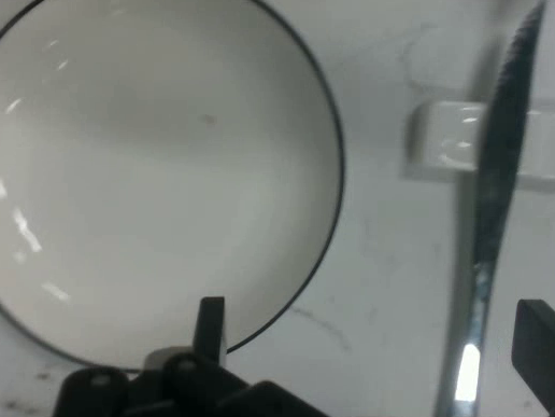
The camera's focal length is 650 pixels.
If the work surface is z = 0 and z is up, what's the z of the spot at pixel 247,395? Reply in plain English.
Its height is 19.6 centimeters.
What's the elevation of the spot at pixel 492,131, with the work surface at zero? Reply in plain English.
Its height is 2.0 centimeters.
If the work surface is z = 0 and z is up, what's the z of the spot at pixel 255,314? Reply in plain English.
It's 1.8 centimeters up.
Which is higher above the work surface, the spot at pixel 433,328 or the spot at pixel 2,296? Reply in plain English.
The spot at pixel 2,296 is higher.
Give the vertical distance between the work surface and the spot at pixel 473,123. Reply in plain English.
It's 1.8 centimeters up.
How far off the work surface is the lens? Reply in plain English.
The camera is at 30.6 centimeters.
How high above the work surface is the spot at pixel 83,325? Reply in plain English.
Its height is 1.6 centimeters.
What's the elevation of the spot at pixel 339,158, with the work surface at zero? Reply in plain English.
Its height is 2.2 centimeters.
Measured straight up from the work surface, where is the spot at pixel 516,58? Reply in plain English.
It's 2.2 centimeters up.
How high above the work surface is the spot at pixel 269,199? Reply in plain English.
Its height is 0.0 centimeters.
